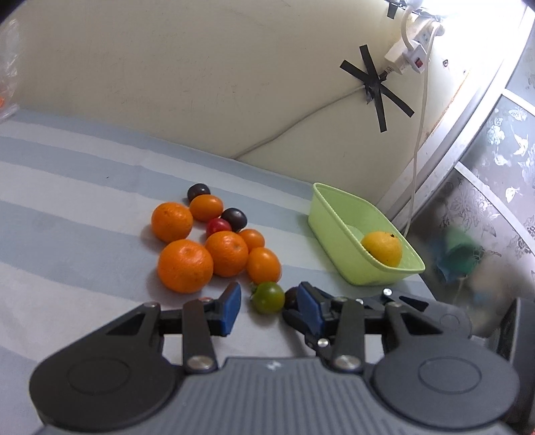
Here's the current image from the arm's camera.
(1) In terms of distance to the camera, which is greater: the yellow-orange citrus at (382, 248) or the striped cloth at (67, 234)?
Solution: the yellow-orange citrus
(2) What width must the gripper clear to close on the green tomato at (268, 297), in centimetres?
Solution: 2.7 cm
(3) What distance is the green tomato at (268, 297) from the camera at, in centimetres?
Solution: 18.9 cm
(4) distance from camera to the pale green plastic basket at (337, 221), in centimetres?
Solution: 29.1 cm
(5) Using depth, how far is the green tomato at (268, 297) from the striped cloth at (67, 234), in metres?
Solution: 0.172 m
